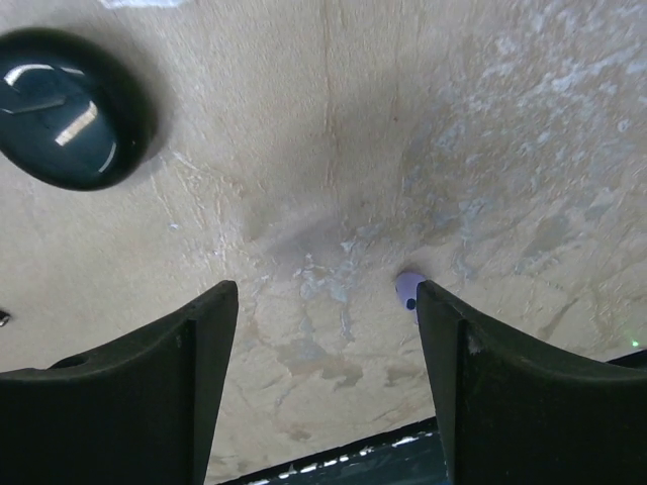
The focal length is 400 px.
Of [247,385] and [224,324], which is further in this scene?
[247,385]

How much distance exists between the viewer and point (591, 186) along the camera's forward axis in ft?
0.489

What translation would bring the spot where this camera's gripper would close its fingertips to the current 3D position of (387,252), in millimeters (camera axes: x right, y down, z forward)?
(25, -14, 17)

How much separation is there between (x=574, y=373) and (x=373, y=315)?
4.94 inches

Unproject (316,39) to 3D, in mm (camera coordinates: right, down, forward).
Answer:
(-4, -64, 122)

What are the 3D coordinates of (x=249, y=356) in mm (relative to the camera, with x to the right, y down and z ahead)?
(-42, 56, 204)

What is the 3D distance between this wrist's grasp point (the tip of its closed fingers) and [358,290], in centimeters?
3.2

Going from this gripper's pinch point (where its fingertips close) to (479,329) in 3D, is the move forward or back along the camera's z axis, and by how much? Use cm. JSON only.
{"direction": "back", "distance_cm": 5.5}

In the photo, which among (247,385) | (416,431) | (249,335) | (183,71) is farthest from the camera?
(416,431)

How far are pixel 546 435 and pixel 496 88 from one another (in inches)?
4.26

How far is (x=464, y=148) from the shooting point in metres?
0.141

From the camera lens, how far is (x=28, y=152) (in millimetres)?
122

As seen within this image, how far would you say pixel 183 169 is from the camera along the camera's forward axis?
14.6cm

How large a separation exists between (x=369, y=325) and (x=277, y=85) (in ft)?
0.380

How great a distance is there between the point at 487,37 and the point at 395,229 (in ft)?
0.240

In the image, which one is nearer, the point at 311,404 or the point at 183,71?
the point at 183,71

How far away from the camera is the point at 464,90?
0.426 feet

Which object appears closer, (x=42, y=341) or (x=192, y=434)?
(x=192, y=434)

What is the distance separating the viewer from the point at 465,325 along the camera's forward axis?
0.325ft

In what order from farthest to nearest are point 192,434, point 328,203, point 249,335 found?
1. point 249,335
2. point 328,203
3. point 192,434

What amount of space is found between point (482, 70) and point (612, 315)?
0.453 ft

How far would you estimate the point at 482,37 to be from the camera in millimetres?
121

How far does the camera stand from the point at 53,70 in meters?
0.108

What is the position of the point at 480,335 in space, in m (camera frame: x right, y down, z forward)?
(0.035, 0.020, 0.091)

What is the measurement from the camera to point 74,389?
0.181ft

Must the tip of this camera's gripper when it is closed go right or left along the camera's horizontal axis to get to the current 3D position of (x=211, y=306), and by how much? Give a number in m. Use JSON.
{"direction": "left", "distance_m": 0.034}

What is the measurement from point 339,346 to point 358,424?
72 mm
